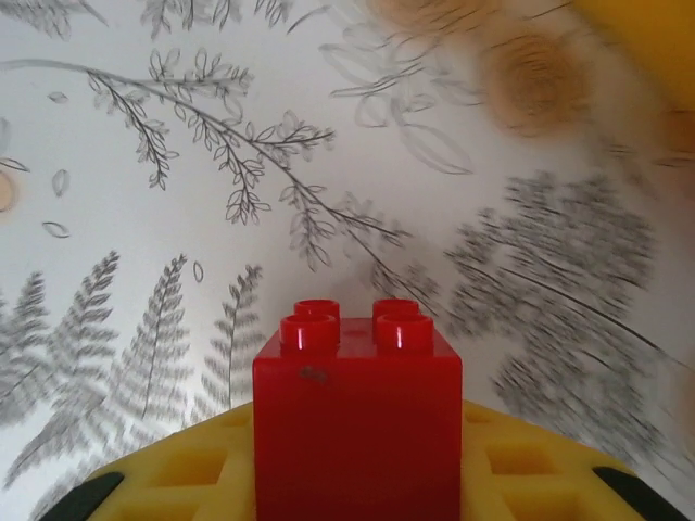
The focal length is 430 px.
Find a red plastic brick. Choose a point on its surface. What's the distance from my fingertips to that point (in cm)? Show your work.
Where the fingertips would meet: pixel (356, 421), depth: about 9.3 cm
Red plastic brick: pixel (358, 413), depth: about 6.1 cm
Ahead = object depth - fingertip depth = 6.1 - 9.3 = -3.2 cm
Right of the fingertips: about 0.0 cm
Down from the fingertips: about -1.4 cm
Total distance = sqrt(ahead^2 + right^2 + down^2) = sqrt((-3.2)^2 + 0.0^2 + (-1.4)^2) = 3.5 cm
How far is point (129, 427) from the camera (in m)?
0.113
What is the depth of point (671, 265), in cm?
11.4
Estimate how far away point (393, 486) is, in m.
0.061
